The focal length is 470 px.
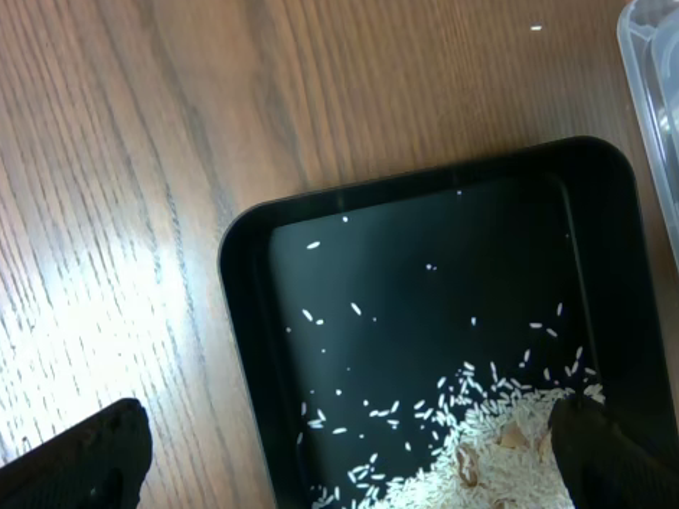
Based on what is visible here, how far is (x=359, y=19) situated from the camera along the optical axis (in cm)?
23.3

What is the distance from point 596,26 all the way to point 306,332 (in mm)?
221

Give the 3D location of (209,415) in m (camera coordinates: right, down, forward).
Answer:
(-0.065, 0.081, 0.236)

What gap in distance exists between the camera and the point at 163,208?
230mm

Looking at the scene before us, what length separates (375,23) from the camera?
234 millimetres

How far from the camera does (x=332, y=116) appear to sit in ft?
0.769

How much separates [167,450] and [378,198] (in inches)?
6.46

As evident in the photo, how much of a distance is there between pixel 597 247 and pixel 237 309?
18.0cm

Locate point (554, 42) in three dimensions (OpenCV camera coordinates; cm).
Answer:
(11.3, -11.1, 24.2)

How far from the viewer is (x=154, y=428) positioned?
0.235 meters

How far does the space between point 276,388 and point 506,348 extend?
12.1 cm

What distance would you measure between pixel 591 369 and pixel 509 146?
0.128 m

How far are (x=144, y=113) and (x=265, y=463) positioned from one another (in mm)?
175

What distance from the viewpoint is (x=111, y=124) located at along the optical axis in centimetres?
22.6

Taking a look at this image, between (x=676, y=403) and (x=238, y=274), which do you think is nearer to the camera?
(x=238, y=274)

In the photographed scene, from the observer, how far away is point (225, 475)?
0.238m

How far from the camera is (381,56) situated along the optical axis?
0.235 meters

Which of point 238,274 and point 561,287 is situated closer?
point 238,274

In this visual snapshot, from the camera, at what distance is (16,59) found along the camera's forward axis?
0.222 metres

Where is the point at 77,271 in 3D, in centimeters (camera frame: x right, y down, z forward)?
(-12.7, 0.8, 22.8)
